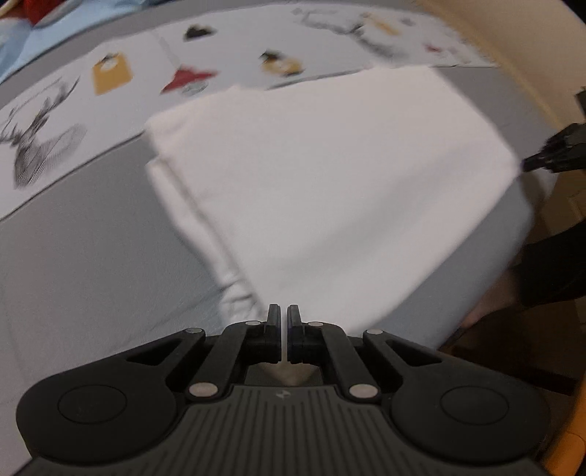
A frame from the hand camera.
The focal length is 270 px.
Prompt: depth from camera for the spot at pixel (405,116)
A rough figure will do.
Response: The camera is 33 cm from the spot at pixel (405,116).

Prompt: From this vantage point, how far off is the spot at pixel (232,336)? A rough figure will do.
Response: Maybe 9 cm.

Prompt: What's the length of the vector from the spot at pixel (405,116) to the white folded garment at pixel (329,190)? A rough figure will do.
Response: Close to 20 cm.

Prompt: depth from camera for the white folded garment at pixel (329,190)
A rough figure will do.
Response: 26 cm.

